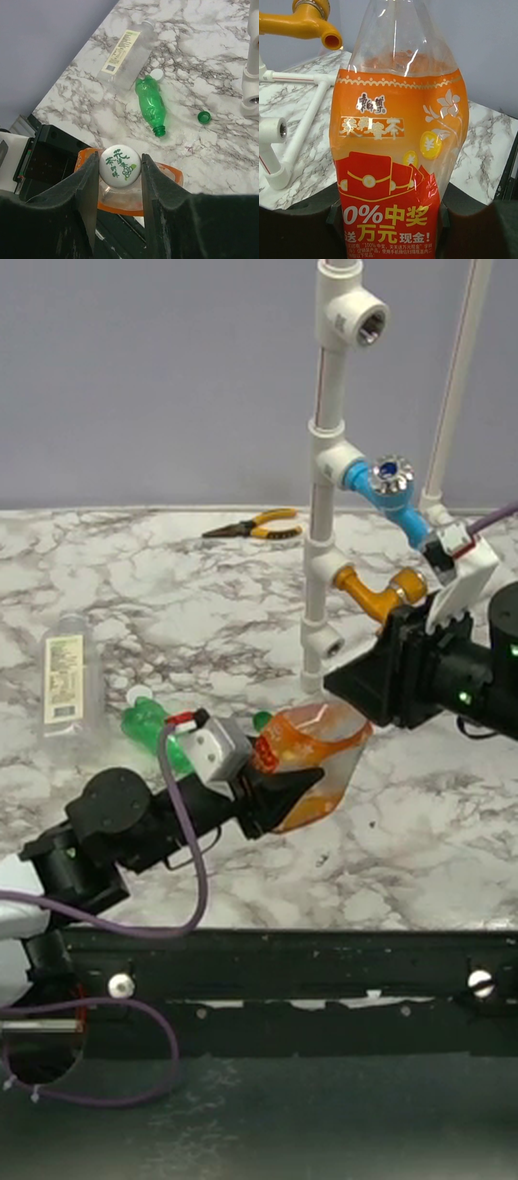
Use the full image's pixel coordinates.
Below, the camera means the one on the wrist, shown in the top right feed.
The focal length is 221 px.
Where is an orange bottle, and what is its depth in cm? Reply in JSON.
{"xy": [399, 139], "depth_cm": 7.3}
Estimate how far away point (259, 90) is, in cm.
62.1
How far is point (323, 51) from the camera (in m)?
0.831
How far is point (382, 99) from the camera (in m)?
0.074
